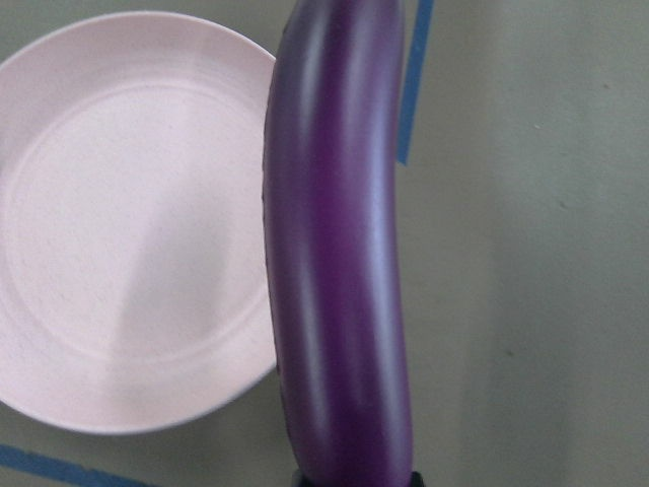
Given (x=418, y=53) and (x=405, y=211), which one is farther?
(x=418, y=53)

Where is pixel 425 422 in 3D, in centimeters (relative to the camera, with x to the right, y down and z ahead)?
(5.4, 9.6, 25.6)

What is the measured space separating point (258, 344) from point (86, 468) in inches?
4.24

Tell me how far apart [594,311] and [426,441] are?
0.122m

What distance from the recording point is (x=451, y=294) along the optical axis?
0.271m

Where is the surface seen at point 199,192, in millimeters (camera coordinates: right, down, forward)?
(-72, -31, 271)

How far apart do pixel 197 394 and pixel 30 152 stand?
0.561ft

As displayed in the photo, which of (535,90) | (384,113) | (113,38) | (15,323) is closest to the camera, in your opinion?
(384,113)

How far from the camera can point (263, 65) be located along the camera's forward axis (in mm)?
275

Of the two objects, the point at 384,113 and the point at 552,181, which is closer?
the point at 384,113

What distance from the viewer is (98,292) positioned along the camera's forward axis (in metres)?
0.259

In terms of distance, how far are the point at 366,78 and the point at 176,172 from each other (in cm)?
18.5

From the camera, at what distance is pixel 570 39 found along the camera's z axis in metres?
0.312

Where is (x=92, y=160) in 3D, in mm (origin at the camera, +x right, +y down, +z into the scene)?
(-135, -50, 274)

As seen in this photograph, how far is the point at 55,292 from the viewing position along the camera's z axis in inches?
10.18

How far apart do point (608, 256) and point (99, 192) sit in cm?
29.9

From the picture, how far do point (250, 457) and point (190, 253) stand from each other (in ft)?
0.374

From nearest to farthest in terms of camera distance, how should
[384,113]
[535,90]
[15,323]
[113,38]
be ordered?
[384,113]
[15,323]
[113,38]
[535,90]

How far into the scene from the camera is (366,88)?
4.53 inches

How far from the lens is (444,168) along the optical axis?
0.941ft

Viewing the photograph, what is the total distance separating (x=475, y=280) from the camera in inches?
10.76

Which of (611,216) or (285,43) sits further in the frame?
(611,216)

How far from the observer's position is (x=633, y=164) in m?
0.291
